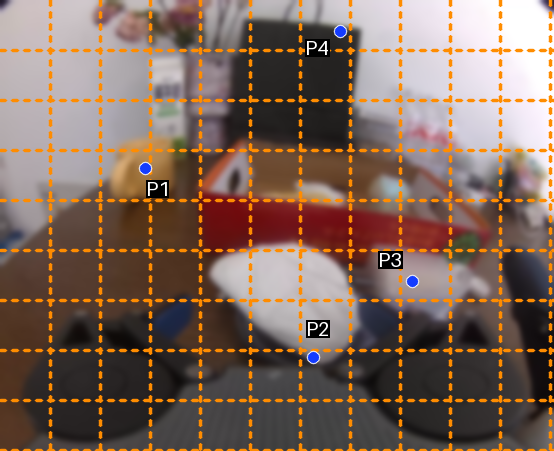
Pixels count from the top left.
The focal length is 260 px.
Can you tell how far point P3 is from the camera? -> ~19.4 cm
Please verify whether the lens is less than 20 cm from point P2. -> yes
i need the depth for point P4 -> ~39.9 cm
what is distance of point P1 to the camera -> ~33.8 cm
